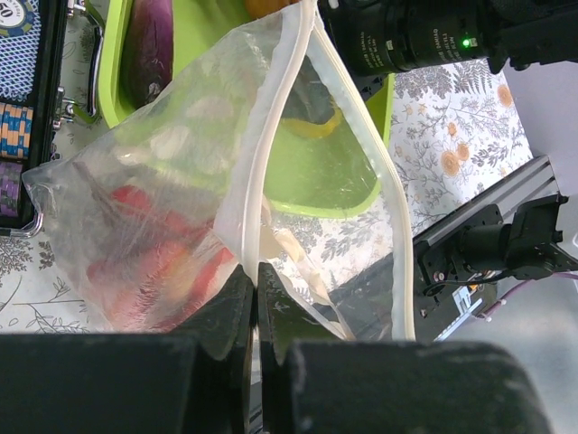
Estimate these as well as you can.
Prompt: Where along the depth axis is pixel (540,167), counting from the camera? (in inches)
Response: 28.8 in

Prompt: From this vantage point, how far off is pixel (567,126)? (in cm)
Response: 70.9 cm

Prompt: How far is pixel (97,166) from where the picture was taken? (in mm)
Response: 266 mm

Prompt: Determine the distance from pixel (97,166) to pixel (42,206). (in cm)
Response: 5.3 cm

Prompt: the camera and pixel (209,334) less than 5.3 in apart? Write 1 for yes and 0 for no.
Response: 1

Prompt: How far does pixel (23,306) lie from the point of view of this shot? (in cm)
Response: 28.6 cm

